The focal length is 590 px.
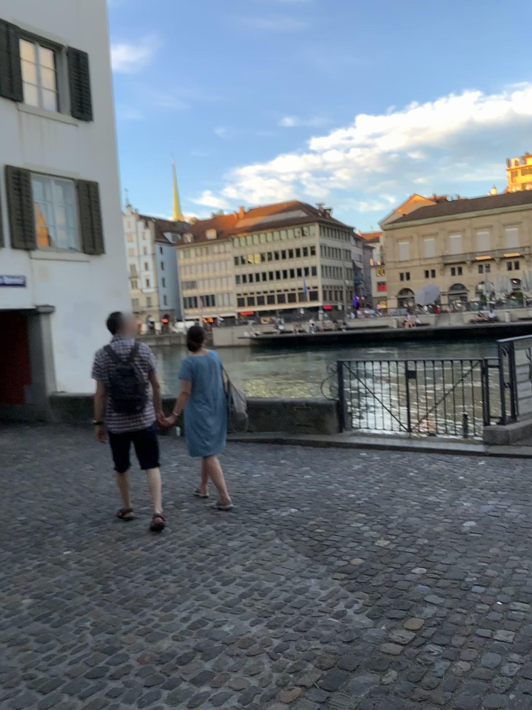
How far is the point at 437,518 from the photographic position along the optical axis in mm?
4438

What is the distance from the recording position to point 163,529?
4.50 m

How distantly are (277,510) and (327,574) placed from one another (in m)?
1.42

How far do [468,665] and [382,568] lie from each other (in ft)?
3.54

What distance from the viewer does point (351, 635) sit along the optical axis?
2.77 m

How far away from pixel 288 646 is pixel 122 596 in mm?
1114

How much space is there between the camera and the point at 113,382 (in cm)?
457

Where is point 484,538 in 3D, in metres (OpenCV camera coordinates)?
(1.47, 1.27, 3.96)

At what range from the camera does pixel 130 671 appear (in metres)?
2.56

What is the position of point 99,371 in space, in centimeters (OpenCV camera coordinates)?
(-127, 19, 457)

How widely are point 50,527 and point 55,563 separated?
34.7 inches

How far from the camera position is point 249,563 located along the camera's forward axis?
147 inches

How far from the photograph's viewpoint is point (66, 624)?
3.05 metres

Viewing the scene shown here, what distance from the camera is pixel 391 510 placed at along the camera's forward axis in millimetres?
4727

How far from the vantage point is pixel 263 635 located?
111 inches

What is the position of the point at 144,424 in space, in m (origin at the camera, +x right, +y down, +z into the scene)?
(-0.94, 0.60, 4.62)
